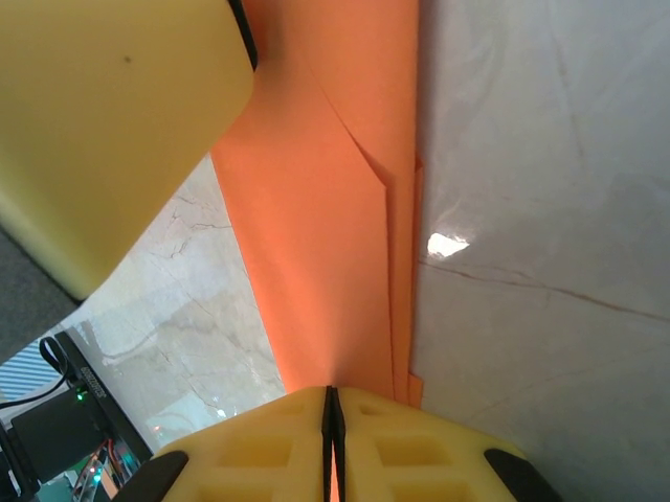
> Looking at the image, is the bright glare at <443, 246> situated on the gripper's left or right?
Right.
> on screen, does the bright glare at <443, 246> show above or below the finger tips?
Above.
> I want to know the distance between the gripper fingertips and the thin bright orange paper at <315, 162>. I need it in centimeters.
About 5.6 cm.
